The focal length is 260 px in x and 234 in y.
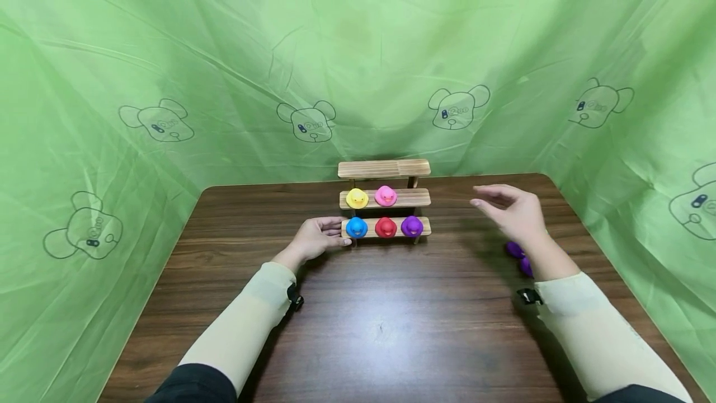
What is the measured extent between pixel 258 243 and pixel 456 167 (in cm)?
56.2

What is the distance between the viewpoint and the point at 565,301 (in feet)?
1.249

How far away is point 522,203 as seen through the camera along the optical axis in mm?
444

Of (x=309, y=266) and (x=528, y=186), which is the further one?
(x=528, y=186)

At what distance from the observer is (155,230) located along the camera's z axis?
0.571 metres

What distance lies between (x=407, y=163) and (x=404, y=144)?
0.276ft

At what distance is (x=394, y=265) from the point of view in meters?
0.582

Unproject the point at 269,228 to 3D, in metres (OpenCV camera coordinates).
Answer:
(-0.233, 0.079, 0.668)

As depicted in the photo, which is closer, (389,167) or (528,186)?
(389,167)

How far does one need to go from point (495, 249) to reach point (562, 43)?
1.475ft

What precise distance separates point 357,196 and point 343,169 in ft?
0.260

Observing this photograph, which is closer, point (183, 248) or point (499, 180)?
point (183, 248)

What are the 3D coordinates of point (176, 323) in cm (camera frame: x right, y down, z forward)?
(-37.0, 27.4, 52.5)

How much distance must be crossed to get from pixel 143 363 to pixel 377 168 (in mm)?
610

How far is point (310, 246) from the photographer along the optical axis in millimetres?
506

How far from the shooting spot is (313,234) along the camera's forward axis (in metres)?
0.530

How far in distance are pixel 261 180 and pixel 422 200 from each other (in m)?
0.444

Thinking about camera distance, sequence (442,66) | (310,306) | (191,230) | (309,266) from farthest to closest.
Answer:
(191,230) → (309,266) → (310,306) → (442,66)

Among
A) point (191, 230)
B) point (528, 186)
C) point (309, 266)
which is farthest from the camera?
point (528, 186)

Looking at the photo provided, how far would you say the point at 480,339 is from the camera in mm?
478

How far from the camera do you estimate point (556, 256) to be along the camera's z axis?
40.4 centimetres

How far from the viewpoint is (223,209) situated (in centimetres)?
71.1

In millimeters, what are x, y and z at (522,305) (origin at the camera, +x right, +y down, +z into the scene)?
(314, 225, 503)
